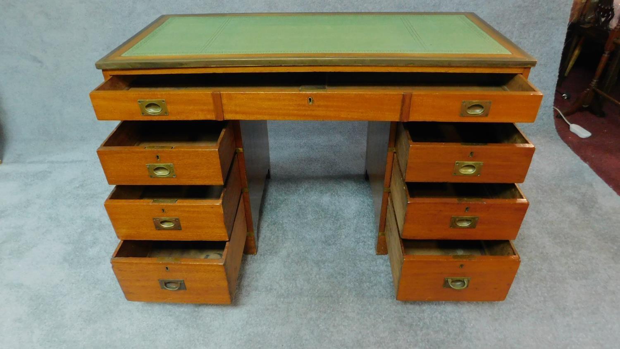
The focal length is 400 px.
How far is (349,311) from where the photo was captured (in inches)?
43.0

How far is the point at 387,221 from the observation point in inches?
47.5

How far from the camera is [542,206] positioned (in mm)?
1458

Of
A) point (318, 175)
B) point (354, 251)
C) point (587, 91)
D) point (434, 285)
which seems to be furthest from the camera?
point (587, 91)

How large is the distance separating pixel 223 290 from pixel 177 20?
0.84 metres

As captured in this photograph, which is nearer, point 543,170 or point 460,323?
point 460,323

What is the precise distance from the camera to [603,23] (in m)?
2.07

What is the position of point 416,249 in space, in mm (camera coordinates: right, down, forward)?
(302, 213, 1134)

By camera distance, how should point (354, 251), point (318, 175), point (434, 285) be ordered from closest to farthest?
point (434, 285) → point (354, 251) → point (318, 175)

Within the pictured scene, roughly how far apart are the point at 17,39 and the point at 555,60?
2246 mm

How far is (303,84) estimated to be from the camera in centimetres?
100

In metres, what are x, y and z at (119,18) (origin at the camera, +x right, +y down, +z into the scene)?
(-0.76, -0.62, 1.59)

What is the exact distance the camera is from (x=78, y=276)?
47.4 inches

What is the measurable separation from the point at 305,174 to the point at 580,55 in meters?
2.20

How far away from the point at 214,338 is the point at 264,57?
0.71 m

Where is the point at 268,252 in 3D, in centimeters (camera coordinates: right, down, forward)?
(-13, 25, 129)

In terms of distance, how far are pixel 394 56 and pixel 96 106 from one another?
68 centimetres

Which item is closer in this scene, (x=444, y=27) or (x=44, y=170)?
(x=444, y=27)

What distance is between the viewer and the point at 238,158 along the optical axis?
3.67ft

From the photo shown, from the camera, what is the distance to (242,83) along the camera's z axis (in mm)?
1018

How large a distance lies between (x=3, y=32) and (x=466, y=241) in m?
1.91

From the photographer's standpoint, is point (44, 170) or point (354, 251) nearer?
point (354, 251)

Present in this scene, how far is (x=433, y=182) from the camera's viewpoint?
104 cm
